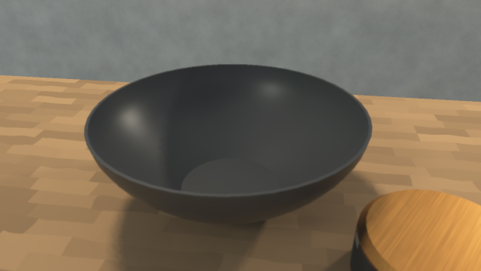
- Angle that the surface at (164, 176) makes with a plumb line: 53°
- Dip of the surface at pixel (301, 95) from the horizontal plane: 62°
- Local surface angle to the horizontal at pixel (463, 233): 0°
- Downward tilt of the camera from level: 30°
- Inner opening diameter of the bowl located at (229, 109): 0.176 meters
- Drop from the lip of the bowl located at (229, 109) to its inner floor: 0.061 meters
